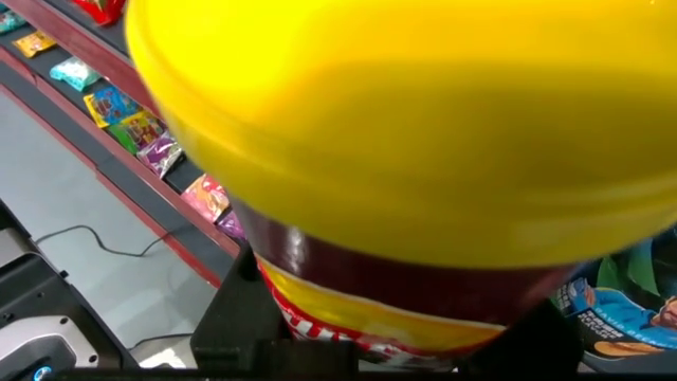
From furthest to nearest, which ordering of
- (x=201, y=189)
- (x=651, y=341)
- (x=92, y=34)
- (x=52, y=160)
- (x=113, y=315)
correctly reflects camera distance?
(x=52, y=160) → (x=113, y=315) → (x=201, y=189) → (x=92, y=34) → (x=651, y=341)

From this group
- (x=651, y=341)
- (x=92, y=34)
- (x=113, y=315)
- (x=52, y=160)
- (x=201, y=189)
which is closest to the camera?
(x=651, y=341)

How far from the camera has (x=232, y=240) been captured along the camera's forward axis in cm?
73.6

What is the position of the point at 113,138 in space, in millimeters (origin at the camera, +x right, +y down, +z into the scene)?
(-560, -136, 865)

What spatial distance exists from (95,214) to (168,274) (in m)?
0.385

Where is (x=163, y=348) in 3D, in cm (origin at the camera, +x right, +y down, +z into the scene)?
(-54.1, 48.2, 107.7)

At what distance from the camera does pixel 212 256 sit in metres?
1.122

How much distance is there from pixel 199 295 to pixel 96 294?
35.2 cm

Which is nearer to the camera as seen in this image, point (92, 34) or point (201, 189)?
point (92, 34)

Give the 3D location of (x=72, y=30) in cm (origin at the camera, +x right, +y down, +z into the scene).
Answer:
(-34.2, -20.9, 44.6)

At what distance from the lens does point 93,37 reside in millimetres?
431

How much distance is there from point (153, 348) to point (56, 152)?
35.64 inches

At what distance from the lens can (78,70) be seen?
96.0 centimetres

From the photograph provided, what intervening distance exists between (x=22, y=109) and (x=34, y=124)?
0.101 meters

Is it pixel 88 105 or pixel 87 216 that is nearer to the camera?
pixel 88 105

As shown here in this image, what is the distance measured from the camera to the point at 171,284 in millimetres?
1178

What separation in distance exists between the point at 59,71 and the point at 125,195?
444 mm

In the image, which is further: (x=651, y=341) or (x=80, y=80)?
(x=80, y=80)

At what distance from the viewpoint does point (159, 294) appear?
45.95 inches

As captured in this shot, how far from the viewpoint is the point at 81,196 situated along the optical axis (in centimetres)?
131.3

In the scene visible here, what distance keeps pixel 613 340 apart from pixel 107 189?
1528mm

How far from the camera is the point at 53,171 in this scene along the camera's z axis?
1354 millimetres

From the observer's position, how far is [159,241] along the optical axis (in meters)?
1.241
